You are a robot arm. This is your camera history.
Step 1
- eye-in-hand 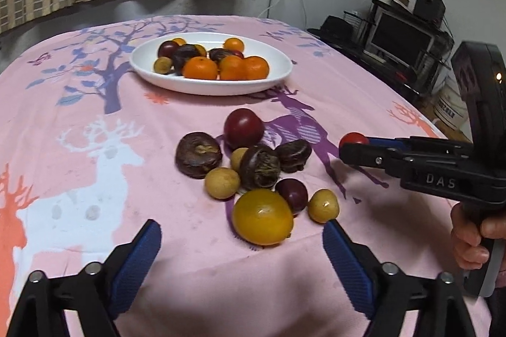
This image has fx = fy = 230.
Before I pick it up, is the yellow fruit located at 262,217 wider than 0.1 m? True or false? false
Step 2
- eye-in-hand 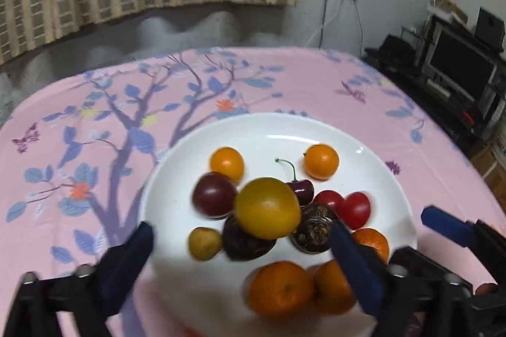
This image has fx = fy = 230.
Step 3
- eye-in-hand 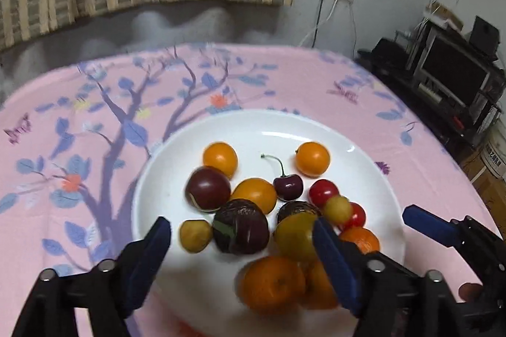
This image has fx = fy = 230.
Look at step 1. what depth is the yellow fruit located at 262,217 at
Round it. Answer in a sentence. The yellow fruit located at 262,217 sits about 0.14 m away.
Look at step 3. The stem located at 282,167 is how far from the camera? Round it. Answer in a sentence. It's 0.25 m away.
